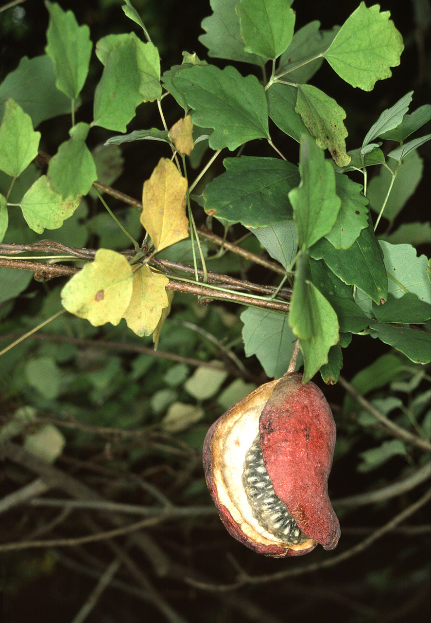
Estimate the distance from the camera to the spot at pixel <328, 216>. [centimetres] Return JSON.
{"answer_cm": 31.6}
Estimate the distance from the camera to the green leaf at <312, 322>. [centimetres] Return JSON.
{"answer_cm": 31.6}
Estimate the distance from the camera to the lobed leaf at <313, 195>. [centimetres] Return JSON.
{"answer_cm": 31.0}
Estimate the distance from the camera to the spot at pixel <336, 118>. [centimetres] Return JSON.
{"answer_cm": 36.3}
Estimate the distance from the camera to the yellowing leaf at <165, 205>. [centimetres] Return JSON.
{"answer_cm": 34.0}
